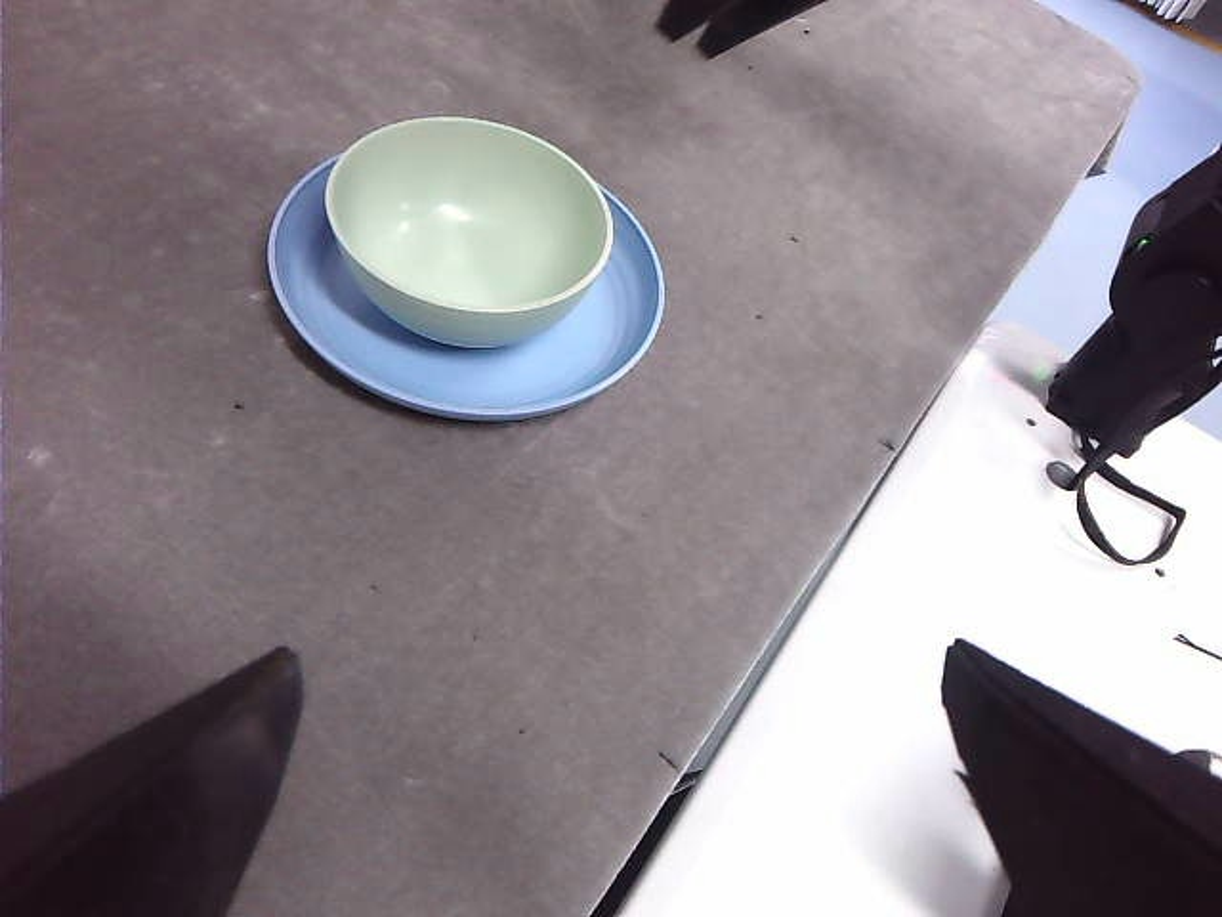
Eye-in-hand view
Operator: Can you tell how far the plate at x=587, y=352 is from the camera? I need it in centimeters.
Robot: The distance between the lens and the plate at x=587, y=352 is 46.0 cm.
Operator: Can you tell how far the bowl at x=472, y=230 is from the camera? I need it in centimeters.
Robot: The distance between the lens and the bowl at x=472, y=230 is 47.9 cm.
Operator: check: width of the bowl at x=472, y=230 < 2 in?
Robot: Nope.
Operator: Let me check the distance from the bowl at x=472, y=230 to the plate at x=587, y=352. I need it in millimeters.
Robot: The bowl at x=472, y=230 and the plate at x=587, y=352 sit about 96 mm from each other.
